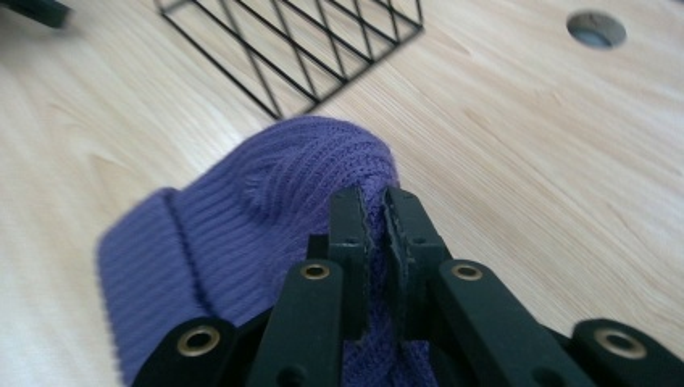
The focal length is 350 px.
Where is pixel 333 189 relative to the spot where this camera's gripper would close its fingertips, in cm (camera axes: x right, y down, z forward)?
(-1.2, -0.8, 1.3)

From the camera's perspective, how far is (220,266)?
0.579 feet

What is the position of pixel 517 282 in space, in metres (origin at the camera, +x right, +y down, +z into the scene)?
(0.107, 0.055, 0.212)

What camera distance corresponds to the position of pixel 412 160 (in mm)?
252

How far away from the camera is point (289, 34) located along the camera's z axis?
0.312m

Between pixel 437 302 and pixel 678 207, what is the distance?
26.0cm

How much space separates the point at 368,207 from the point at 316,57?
22.6 centimetres

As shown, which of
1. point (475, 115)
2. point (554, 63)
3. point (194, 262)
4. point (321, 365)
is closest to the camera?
point (321, 365)

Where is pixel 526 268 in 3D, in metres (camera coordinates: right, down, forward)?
(0.115, 0.047, 0.216)

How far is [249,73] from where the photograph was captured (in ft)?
0.963

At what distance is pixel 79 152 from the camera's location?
10.28 inches

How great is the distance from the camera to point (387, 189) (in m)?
0.113

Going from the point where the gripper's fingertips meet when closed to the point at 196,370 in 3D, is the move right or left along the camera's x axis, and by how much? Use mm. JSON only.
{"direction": "left", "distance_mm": 30}

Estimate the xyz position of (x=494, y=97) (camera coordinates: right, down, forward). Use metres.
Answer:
(0.121, -0.076, 0.277)

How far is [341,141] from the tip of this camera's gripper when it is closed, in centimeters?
3.8

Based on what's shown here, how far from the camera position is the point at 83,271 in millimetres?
220

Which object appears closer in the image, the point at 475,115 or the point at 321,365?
the point at 321,365

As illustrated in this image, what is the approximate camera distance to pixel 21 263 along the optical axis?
0.223 m

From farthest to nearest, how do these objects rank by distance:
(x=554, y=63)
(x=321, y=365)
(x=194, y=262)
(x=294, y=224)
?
(x=554, y=63) > (x=194, y=262) > (x=294, y=224) > (x=321, y=365)

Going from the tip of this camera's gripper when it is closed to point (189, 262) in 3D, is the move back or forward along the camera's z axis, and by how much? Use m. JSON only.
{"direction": "forward", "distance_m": 0.071}

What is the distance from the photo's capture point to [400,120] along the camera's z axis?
26.9 cm

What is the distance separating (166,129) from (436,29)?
244mm

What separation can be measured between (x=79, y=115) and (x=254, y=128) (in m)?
0.143

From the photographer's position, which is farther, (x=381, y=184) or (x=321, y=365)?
(x=381, y=184)

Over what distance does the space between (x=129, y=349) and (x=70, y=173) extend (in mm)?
150

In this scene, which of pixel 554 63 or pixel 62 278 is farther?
pixel 554 63

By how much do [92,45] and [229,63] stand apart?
0.132 meters
